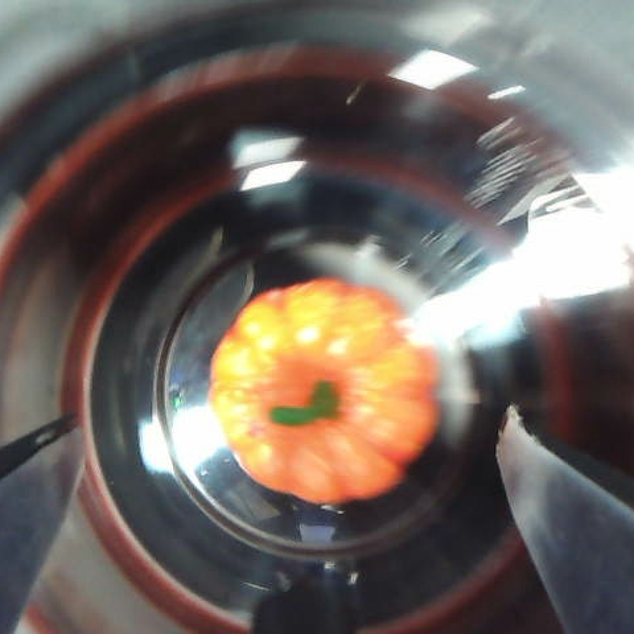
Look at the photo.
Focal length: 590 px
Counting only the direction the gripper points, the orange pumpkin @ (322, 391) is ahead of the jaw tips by 5.0 centimeters.
